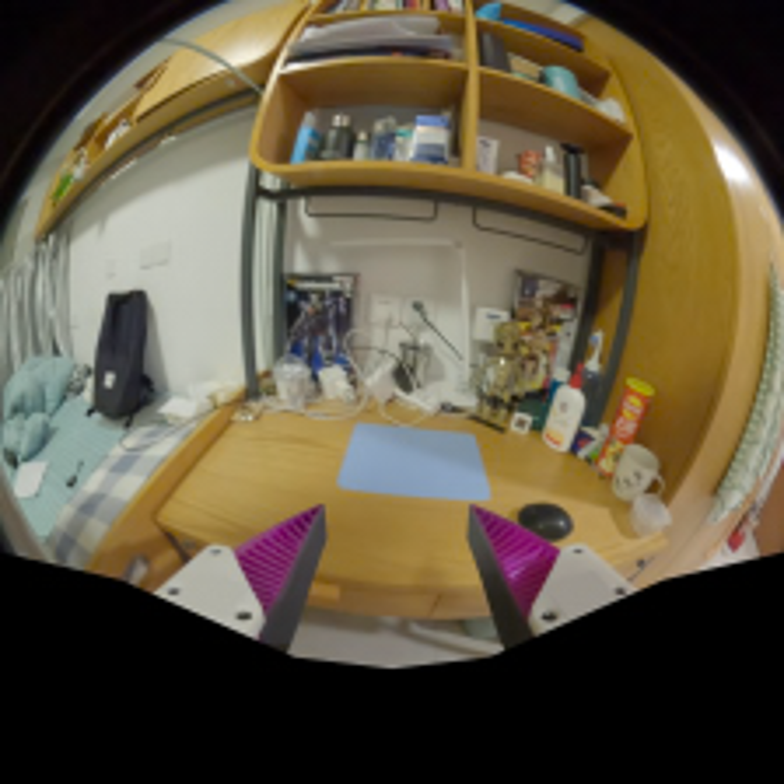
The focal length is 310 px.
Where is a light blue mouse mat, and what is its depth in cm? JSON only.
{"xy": [414, 460], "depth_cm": 57.6}
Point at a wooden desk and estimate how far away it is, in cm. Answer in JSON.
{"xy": [264, 474], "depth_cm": 50.5}
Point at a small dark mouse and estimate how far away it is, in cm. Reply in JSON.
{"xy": [544, 526], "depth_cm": 39.3}
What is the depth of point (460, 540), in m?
0.40
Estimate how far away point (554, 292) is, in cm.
68.9
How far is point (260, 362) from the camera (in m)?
0.89
